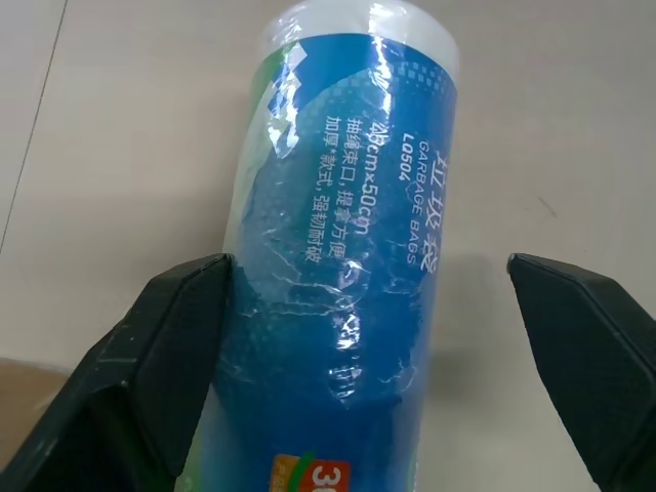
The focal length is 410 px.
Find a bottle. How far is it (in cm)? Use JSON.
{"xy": [349, 255], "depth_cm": 8.0}
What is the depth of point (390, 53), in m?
0.087
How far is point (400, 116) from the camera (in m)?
0.085
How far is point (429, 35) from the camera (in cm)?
9.3
